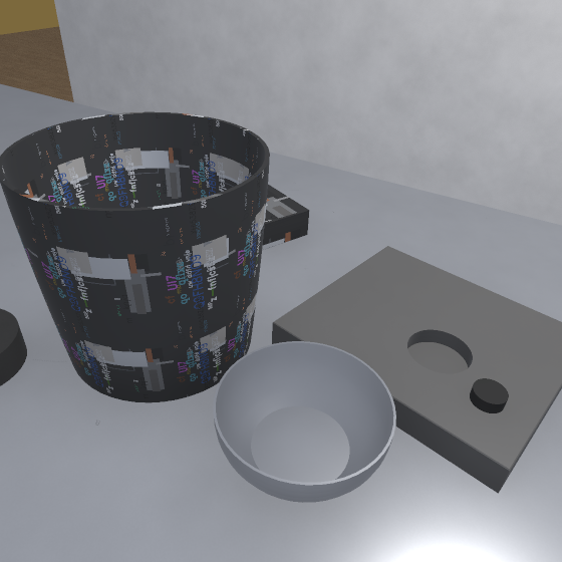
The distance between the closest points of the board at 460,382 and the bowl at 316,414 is 0.7 centimeters.
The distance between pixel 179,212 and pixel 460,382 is 16.6 centimeters.
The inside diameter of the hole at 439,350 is 3.5 centimeters.
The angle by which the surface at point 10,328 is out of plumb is 90 degrees.
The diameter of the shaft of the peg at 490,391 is 1.7 centimeters.
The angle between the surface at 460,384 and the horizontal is 0 degrees.
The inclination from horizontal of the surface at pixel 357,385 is 70 degrees.
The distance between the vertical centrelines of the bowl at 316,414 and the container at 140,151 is 11.3 centimeters.
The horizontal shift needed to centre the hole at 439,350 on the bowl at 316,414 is 9.5 centimeters.
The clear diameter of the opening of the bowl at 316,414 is 7.8 centimeters.
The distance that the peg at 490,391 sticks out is 0.7 centimeters.
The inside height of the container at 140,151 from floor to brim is 11.3 centimeters.
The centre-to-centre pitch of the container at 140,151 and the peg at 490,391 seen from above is 18.4 centimeters.
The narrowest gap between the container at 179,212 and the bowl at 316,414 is 1.6 centimeters.
